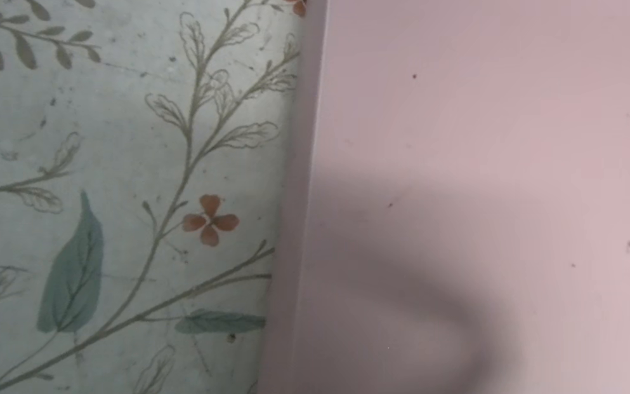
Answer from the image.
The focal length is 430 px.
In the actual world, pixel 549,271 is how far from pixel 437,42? I'd say 7.1 centimetres.
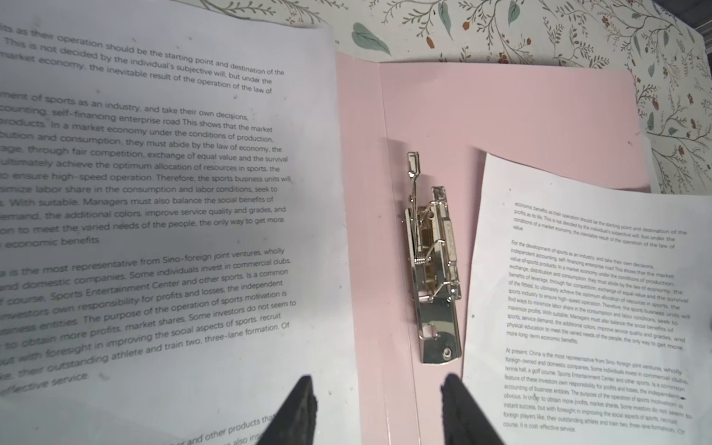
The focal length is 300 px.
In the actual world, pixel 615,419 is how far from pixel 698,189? I'd say 38.6 centimetres.
